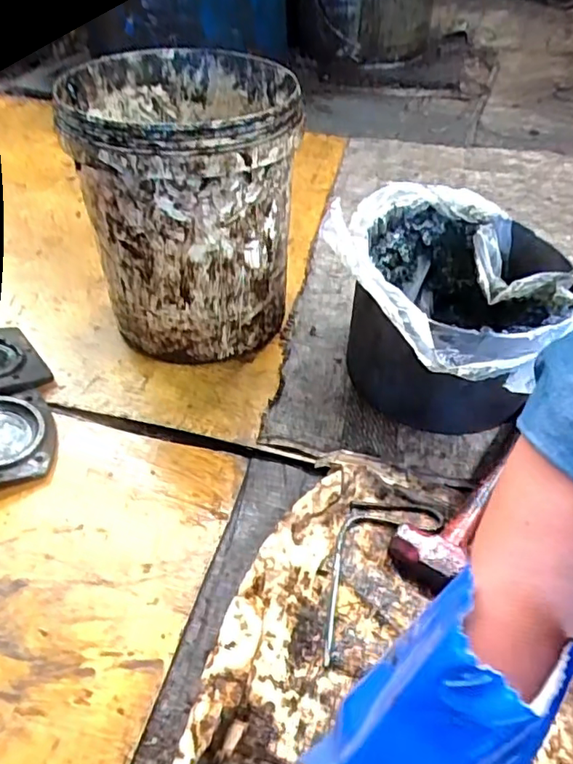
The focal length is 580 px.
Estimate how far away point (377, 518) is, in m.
0.61
